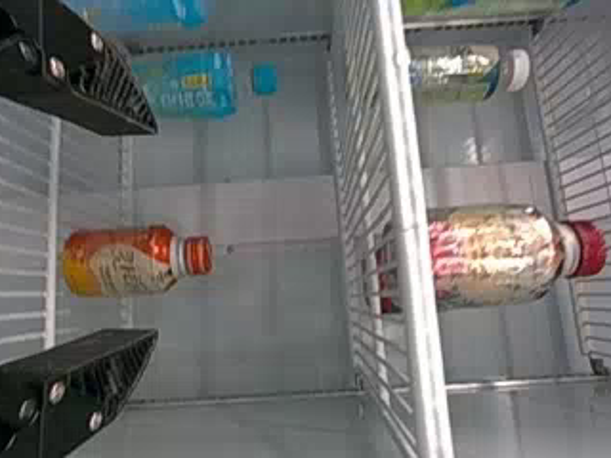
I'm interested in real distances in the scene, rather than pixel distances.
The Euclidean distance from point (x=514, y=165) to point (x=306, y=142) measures 27.9 centimeters.
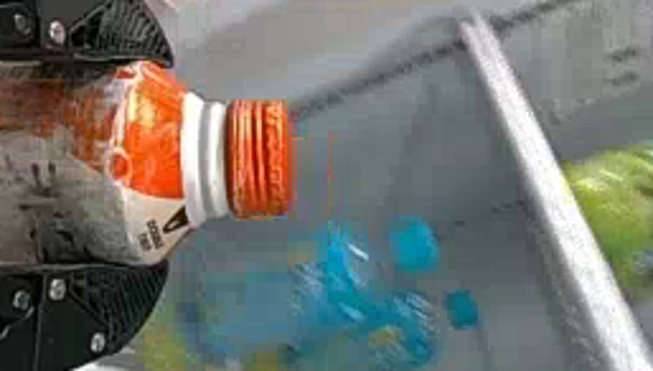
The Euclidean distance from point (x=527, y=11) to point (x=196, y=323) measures 29.3 centimeters.
